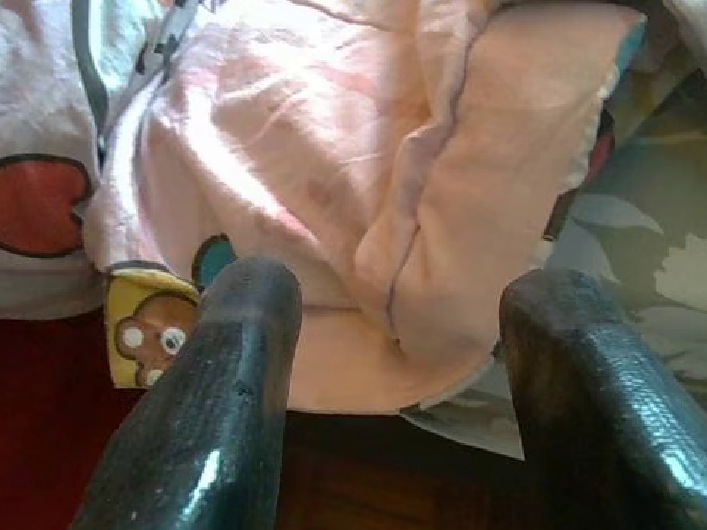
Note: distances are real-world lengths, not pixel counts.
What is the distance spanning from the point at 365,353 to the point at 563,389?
20.2 centimetres

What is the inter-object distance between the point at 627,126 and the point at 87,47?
0.252 meters

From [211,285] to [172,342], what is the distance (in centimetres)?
21.5

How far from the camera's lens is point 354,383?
271mm

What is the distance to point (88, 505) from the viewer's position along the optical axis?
0.057 meters

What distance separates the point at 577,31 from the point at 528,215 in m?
0.064

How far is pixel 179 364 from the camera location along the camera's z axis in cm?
6.7

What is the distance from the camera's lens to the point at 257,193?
0.919 feet

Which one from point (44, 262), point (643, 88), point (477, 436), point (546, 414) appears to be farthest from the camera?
point (477, 436)

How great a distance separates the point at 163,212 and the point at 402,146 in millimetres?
130

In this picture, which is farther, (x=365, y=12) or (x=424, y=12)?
(x=365, y=12)

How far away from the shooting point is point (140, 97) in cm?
30.8

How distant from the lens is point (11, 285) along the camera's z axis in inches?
12.44

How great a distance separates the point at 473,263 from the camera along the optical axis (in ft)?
0.734

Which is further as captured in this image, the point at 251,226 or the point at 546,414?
the point at 251,226

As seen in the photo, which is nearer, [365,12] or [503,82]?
[503,82]

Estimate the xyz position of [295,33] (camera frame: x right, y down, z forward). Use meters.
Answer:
(-0.030, -0.120, 0.307)

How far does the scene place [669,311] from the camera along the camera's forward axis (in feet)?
0.857

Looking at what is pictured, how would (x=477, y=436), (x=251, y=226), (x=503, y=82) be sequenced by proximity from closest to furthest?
1. (x=503, y=82)
2. (x=251, y=226)
3. (x=477, y=436)

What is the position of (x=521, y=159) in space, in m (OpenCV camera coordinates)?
(0.059, -0.037, 0.210)

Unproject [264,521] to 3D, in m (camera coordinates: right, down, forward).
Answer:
(-0.010, 0.029, 0.067)

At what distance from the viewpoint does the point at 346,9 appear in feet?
1.027

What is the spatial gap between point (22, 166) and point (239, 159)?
104 mm
